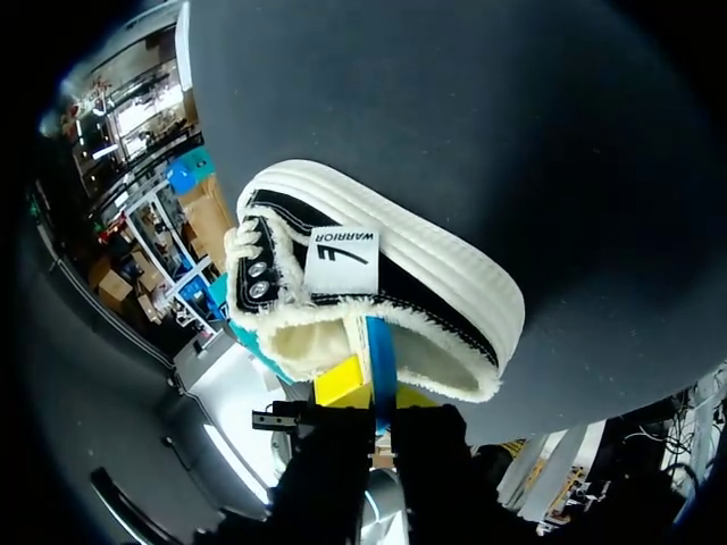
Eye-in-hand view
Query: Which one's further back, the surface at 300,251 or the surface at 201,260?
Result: surface at 201,260
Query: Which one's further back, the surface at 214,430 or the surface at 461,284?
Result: surface at 214,430
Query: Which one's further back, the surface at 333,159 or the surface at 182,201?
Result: surface at 182,201
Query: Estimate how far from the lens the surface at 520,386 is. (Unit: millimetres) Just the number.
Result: 156
